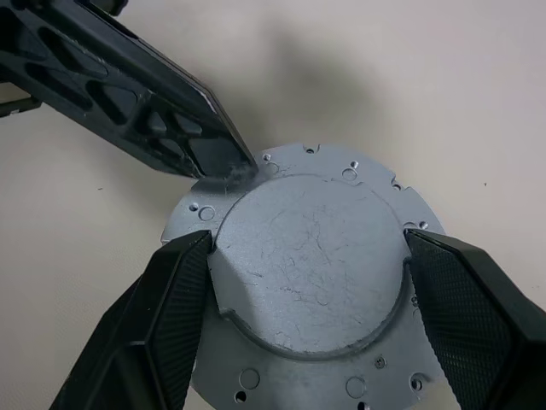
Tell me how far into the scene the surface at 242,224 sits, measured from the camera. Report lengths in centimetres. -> about 9.9 cm
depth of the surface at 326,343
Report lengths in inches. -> about 3.3 in
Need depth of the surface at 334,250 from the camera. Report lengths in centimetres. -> about 9.6 cm
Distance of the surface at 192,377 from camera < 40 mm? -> no
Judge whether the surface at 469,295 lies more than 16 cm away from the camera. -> no
